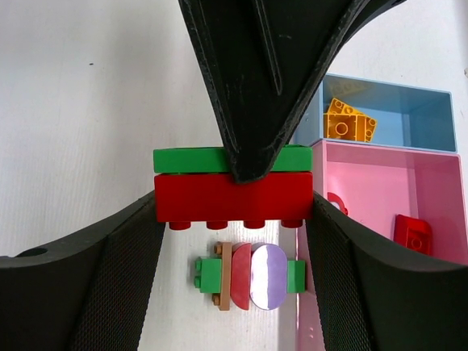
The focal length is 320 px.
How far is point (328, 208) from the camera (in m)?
0.120
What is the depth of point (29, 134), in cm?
32.2
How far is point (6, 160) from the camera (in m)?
0.313
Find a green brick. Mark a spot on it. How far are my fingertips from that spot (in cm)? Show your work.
Where the fingertips would meet: at (235, 197), depth ≈ 14.9 cm
Green brick: at (295, 266), depth ≈ 32.4 cm
Ahead = object depth - fingertip depth = 32.4 - 14.9 = 17.5 cm
Right of the fingertips ≈ 5.4 cm
Down from the fingertips ≈ 9.1 cm
Straight-line distance = √(ahead² + right² + down²) = √(17.5² + 5.4² + 9.1²) = 20.5 cm
